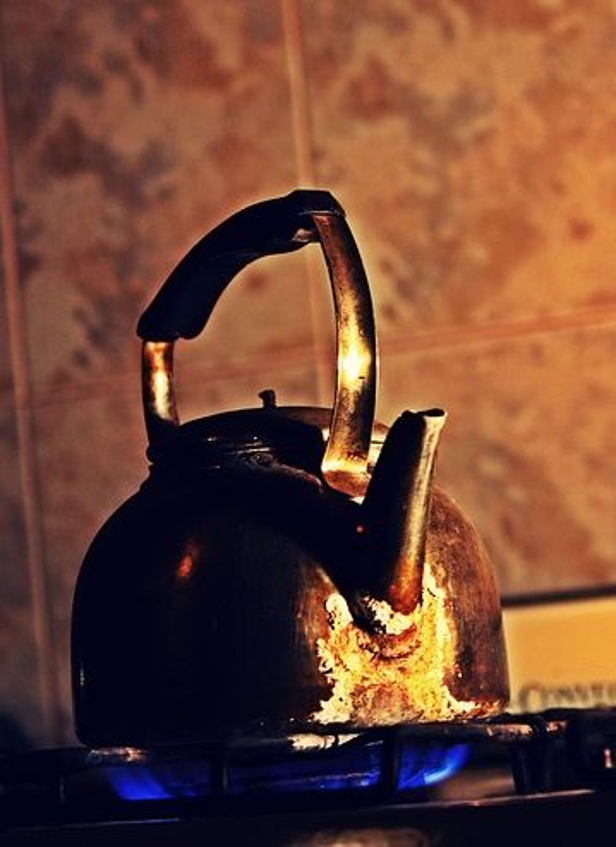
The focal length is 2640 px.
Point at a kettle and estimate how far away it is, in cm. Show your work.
Position in the image: (283, 540)
Edge pixels: (273, 201), (283, 731)
Size in the image = sqrt((283 - 273)^2 + (731 - 201)^2) = 530 px
True size ≈ 23.8 cm
Distance from the camera = focal length * true size / size in the image = 2640 * 23.8 / 530 = 118.6 cm
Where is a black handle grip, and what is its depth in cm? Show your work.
Position in the image: (230, 259)
Edge pixels: (138, 333), (323, 191)
Size in the image = sqrt((323 - 138)^2 + (333 - 191)^2) = 233 px
True size ≈ 11.4 cm
Distance from the camera = focal length * true size / size in the image = 2640 * 11.4 / 233 = 129.2 cm
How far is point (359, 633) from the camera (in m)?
1.158
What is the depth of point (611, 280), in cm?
157.9
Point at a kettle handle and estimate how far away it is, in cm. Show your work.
Position in the image: (213, 280)
Edge pixels: (206, 235), (364, 489)
Size in the image = sqrt((364 - 206)^2 + (489 - 235)^2) = 299 px
True size ≈ 14.1 cm
Distance from the camera = focal length * true size / size in the image = 2640 * 14.1 / 299 = 124.5 cm
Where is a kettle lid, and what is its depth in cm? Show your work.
Position in the image: (251, 438)
Edge pixels: (148, 448), (385, 427)
Size in the image = sqrt((385 - 148)^2 + (448 - 427)^2) = 238 px
True size ≈ 11.1 cm
Distance from the camera = focal length * true size / size in the image = 2640 * 11.1 / 238 = 123.1 cm
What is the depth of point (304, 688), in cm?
115.5
